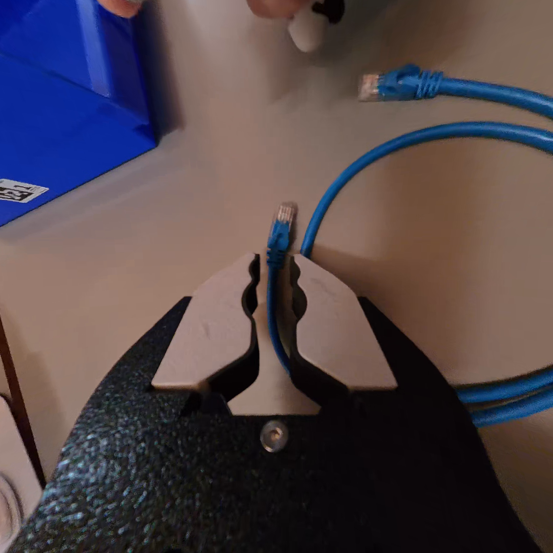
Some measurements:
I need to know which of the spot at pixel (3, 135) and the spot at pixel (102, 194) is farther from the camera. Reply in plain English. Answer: Farther: the spot at pixel (102, 194)
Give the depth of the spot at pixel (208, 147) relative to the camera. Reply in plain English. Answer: Close to 6.8 in.
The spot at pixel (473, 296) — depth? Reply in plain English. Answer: The camera is 4.8 in from the spot at pixel (473, 296).
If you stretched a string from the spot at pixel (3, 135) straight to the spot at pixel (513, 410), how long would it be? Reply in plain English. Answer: Roughly 12.4 in.
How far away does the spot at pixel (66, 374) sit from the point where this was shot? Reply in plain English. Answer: The depth is 9.0 in.
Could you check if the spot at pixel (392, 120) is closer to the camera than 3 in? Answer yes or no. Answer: no
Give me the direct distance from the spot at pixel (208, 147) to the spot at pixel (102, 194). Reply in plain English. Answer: I get 4.5 in.
